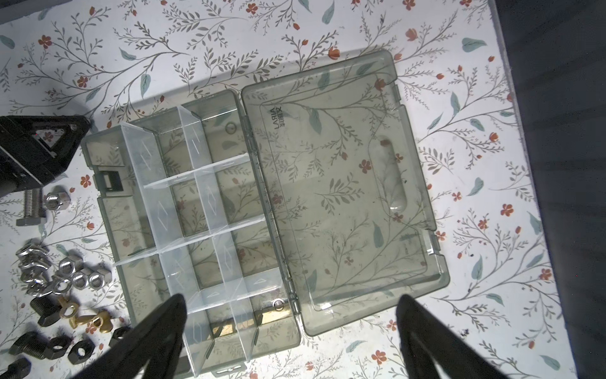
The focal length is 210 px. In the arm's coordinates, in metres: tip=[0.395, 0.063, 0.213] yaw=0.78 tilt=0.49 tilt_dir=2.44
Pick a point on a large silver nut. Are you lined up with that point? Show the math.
Large silver nut: pixel (80, 275)
Where the gripper would land: (297, 226)
Gap right in the picture ≈ -0.309 m
Gap up in the picture ≈ -0.067 m
Picture right, in the arm's axes = (cos(yaw), sin(yaw)) = (cos(0.78), sin(0.78)) = (0.711, 0.703)
Picture up, in the arm's axes = (-sin(yaw), cos(yaw)) = (-0.703, 0.711)
Move = gap right · picture right + gap up · picture up = -0.309 · (0.711, 0.703) + (-0.067) · (-0.703, 0.711) = (-0.173, -0.265) m
Target = tip + move = (0.395, 0.063) + (-0.173, -0.265) = (0.222, -0.202) m
Distance to move = √((-0.173)² + (-0.265)²) = 0.316 m
Lined up (within 0.02 m)? 0.316 ≥ 0.02, so no
